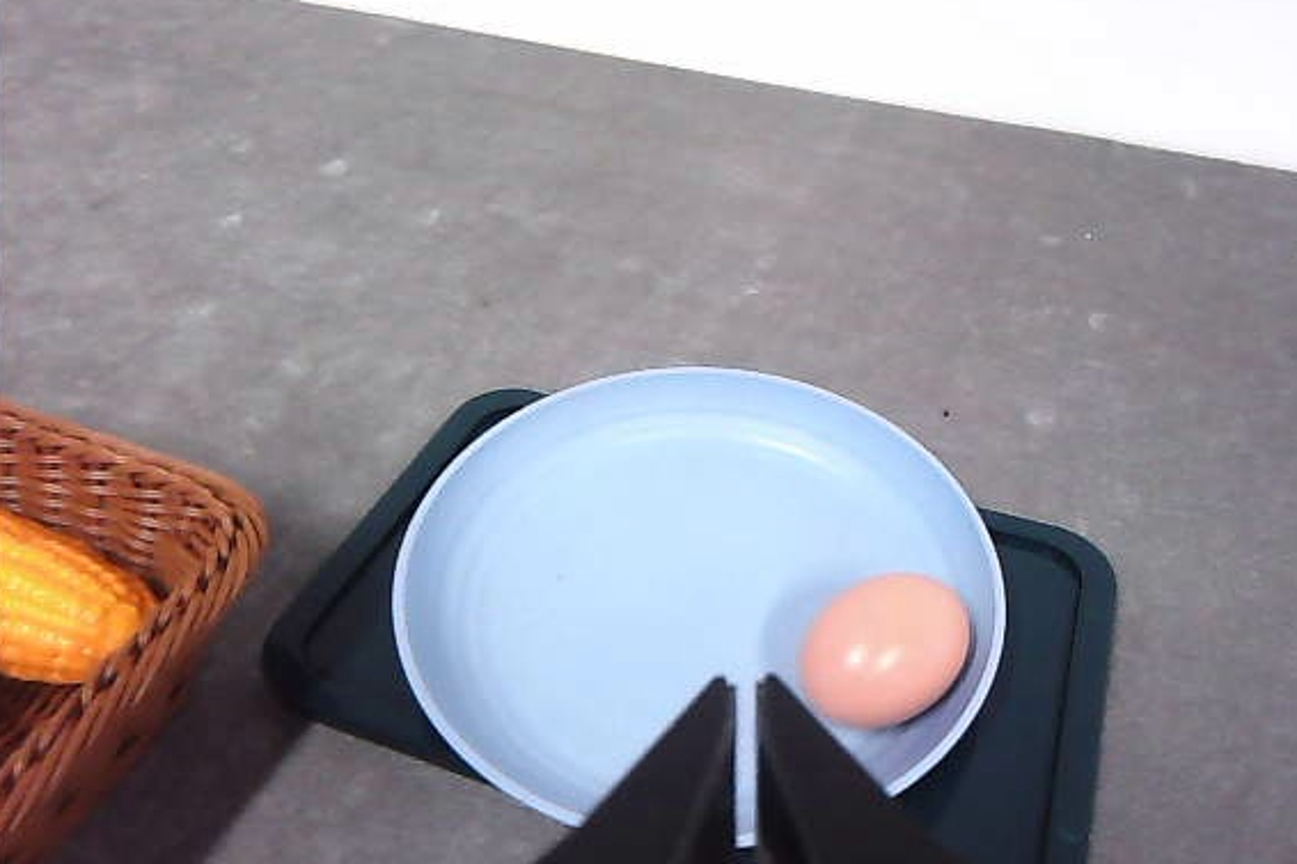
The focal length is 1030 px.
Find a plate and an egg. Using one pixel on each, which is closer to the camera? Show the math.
Plate: at (647, 535), depth ~ 38.2 cm
Egg: at (887, 645), depth ~ 31.1 cm
Depths: 31.1 < 38.2
Closer to the camera: egg
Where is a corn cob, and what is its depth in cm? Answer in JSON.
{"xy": [67, 608], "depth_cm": 30.4}
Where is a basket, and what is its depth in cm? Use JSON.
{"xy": [179, 523], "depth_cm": 32.5}
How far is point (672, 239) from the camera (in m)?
0.55
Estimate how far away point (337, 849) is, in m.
0.30
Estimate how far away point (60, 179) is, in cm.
56.9
